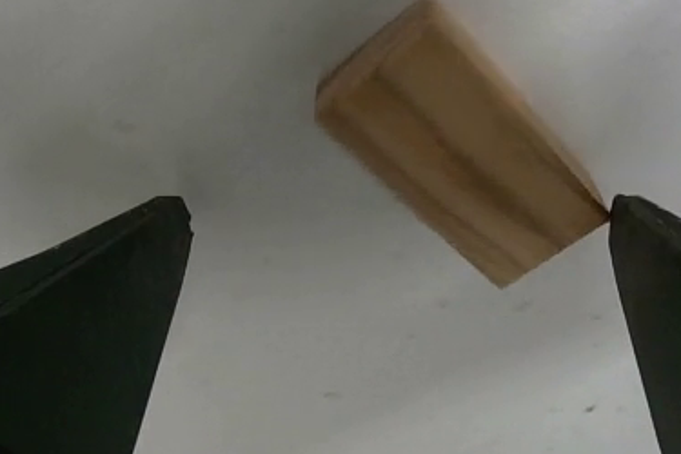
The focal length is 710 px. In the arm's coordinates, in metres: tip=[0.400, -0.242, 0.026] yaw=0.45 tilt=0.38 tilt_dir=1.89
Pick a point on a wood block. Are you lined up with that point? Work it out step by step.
Wood block: pixel (418, 104)
Spot straight below the gripper: (392, 191)
Gap right in the image ≈ 0.005 m
Gap up in the image ≈ 0.027 m
Image right, in the arm's axes = (cos(yaw), sin(yaw)) = (cos(0.45), sin(0.45)) = (0.900, 0.435)
Image up, in the arm's axes = (-sin(yaw), cos(yaw)) = (-0.435, 0.900)
Move = gap right * image right + gap up * image up = 0.005 * (0.900, 0.435) + 0.027 * (-0.435, 0.900) = (-0.007, 0.026) m
Target = tip + move = (0.400, -0.242) + (-0.007, 0.026) = (0.393, -0.216) m
Distance to move = sqrt((-0.007)^2 + 0.026^2) = 0.027 m
Lined up (within 0.02 m)? 0.027 >= 0.02, so no
